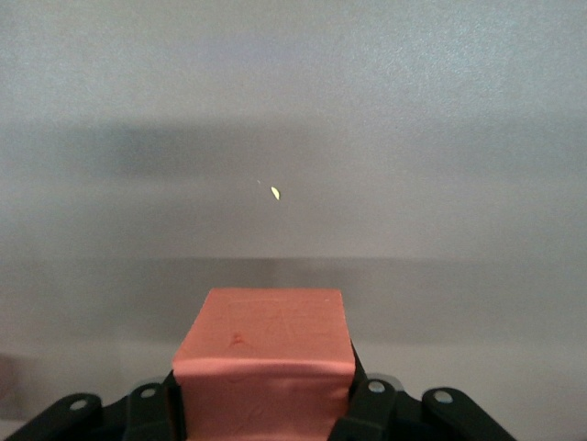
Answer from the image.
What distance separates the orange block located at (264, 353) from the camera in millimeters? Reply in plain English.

I'd estimate 120 millimetres.

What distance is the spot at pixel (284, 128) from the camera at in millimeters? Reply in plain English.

The depth is 201 millimetres.

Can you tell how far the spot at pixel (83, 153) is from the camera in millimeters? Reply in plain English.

The camera is 209 millimetres from the spot at pixel (83, 153).

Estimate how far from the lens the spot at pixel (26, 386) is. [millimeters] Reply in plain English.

262 millimetres from the camera.

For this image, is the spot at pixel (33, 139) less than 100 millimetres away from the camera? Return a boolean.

false

